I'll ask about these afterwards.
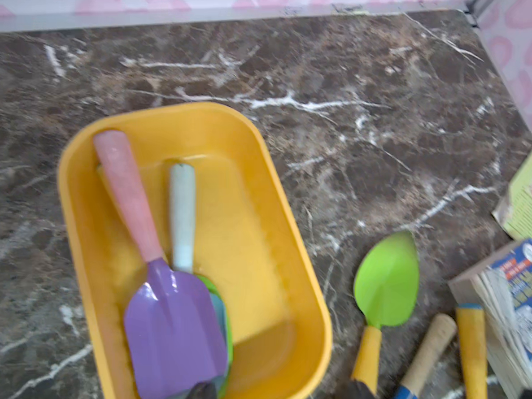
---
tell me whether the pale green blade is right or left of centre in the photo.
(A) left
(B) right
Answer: B
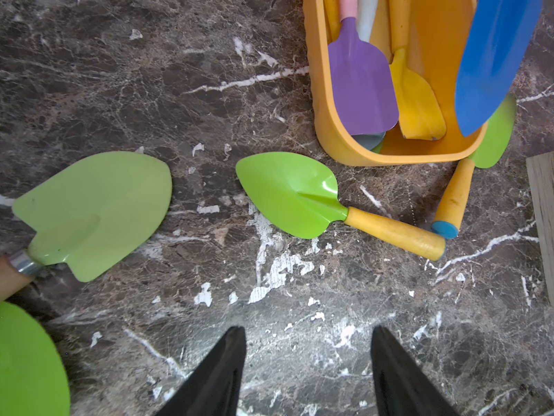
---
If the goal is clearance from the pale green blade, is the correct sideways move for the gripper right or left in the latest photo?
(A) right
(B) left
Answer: B
